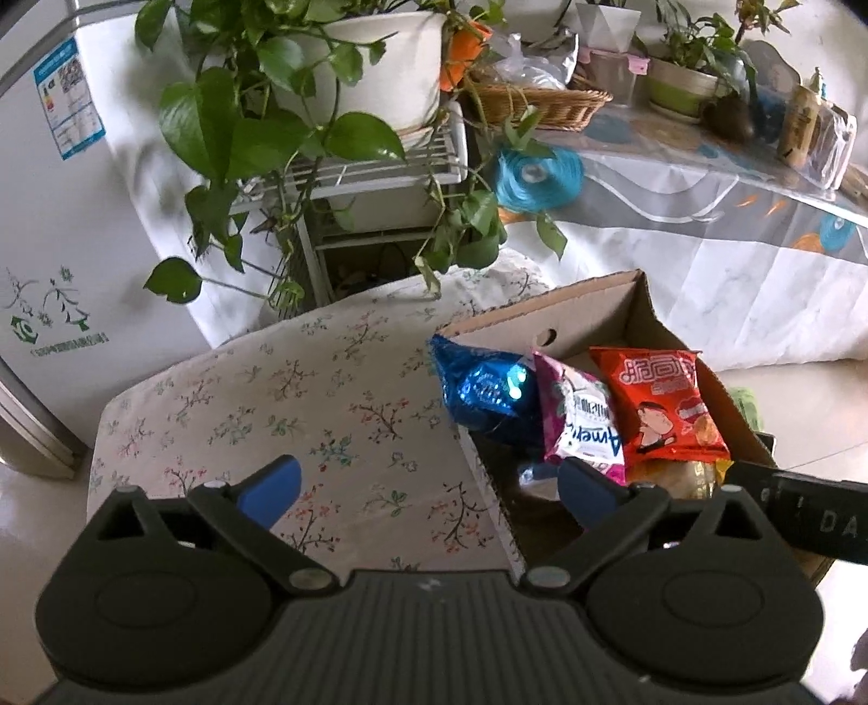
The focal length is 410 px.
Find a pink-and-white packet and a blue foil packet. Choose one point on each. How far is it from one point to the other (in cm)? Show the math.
Pink-and-white packet: pixel (580, 417), depth ≈ 23.1 cm
Blue foil packet: pixel (482, 391), depth ≈ 22.9 cm
Difference across the image ≈ 6.3 cm
Depth difference = 23.1 - 22.9 = 0.2 cm
Total distance = √(difference across the image² + depth difference²) = √(6.3² + 0.2²) = 6.3 cm
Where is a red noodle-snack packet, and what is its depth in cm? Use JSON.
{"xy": [661, 401], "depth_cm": 24.3}
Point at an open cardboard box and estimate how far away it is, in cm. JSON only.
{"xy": [597, 303], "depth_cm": 32.1}
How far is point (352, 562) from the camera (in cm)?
26.5
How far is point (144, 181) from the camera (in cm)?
28.1
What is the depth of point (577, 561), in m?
0.06
